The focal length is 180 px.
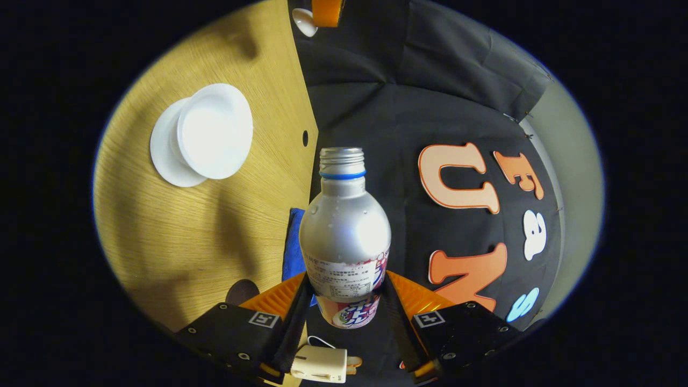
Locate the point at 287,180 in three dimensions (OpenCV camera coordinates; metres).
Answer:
(-0.143, -0.048, 0.414)

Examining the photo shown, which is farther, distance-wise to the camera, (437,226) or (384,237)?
(437,226)

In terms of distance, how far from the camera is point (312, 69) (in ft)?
1.83

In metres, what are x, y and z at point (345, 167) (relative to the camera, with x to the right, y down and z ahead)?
(0.000, -0.018, 0.091)

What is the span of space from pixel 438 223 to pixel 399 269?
0.20 meters

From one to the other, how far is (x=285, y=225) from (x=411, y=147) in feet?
1.74

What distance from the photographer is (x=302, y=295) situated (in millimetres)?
103

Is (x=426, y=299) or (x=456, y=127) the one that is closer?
(x=426, y=299)

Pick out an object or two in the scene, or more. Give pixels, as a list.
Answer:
- small cream-coloured box (319,363)
- silver water bottle (345,236)

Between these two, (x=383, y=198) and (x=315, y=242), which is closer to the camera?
(x=315, y=242)

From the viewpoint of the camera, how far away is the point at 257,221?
0.900ft

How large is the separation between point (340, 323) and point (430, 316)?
102mm

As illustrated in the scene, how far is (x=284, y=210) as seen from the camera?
38.8 centimetres

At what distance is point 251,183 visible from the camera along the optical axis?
10.33 inches

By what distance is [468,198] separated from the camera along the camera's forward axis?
492 millimetres

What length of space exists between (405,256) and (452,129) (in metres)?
0.62

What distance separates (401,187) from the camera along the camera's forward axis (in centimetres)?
55.0

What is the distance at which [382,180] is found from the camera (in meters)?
0.57
